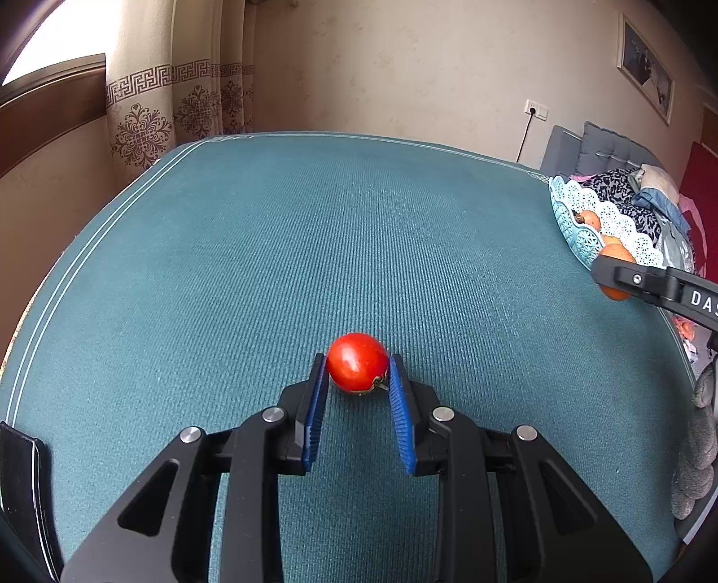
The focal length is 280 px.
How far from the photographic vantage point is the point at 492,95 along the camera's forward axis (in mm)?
1071

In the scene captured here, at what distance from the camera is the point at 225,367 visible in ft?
0.42

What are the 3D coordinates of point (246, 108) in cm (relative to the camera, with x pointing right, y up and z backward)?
(-51.9, 87.8, -101.1)

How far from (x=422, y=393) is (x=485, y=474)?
0.138 ft

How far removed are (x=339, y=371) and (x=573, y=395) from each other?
0.524ft

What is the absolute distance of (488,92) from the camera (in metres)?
1.06

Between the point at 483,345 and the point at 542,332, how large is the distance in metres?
0.06

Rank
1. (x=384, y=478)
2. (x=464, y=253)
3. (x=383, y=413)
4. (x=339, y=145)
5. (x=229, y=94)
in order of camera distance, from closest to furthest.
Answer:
(x=384, y=478)
(x=383, y=413)
(x=464, y=253)
(x=339, y=145)
(x=229, y=94)

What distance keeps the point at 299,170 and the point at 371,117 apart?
117.1 centimetres

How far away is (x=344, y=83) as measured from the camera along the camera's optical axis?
104.6cm

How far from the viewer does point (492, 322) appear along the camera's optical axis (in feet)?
0.56

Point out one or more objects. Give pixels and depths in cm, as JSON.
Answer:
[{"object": "teal counter", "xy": [314, 233], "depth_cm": 21.3}, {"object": "small red tomato", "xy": [359, 360], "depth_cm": 11.2}]

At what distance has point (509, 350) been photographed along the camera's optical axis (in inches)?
6.19

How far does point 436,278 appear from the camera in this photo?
0.638ft

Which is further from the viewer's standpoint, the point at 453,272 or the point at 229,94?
the point at 229,94

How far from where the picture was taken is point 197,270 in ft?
0.56

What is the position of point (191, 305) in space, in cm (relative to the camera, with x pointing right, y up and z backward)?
(-10.3, -0.7, -15.2)

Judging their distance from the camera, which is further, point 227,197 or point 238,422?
point 227,197
